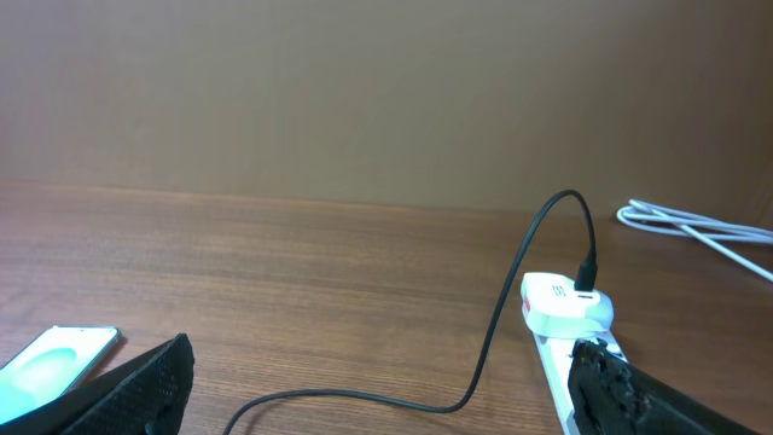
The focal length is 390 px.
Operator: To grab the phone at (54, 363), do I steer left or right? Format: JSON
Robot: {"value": "left"}
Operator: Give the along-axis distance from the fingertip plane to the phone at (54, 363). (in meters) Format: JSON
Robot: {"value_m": 0.165}
